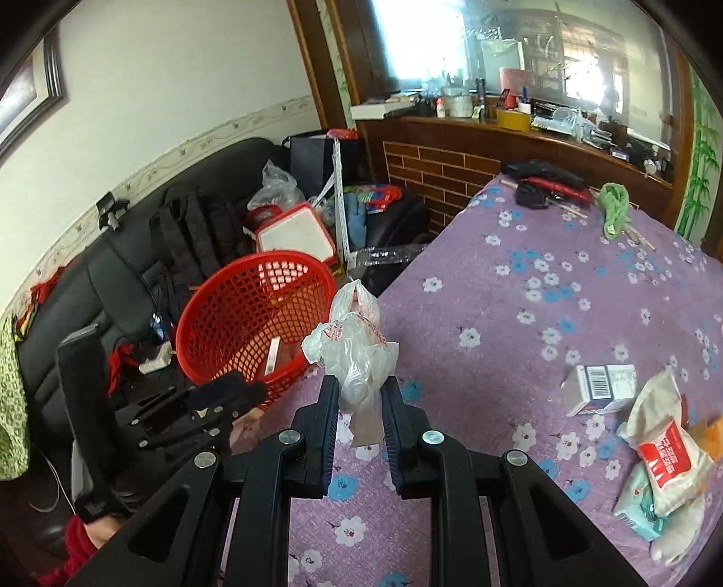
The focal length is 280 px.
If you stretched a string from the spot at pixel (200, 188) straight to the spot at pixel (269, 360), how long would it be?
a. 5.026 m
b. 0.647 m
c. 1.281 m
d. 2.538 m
b

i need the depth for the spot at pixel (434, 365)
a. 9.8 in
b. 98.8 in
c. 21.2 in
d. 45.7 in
a

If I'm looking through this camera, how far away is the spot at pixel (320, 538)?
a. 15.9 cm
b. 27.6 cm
a

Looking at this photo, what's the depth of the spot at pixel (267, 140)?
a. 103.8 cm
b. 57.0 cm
a

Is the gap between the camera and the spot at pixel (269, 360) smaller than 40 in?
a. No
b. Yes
b

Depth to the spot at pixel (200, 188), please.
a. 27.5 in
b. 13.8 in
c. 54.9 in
a

